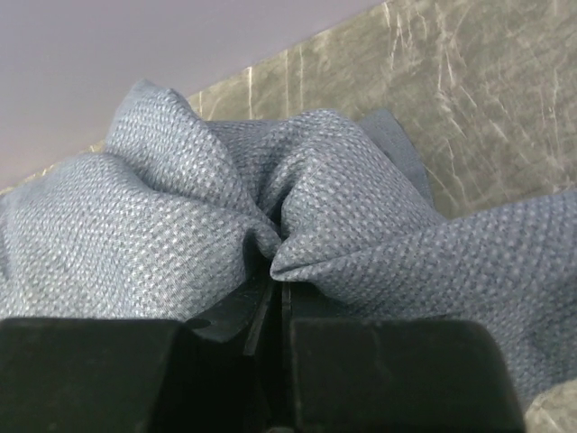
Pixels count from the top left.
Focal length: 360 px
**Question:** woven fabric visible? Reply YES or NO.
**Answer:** YES

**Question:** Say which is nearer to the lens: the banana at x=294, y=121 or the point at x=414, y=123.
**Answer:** not in the image

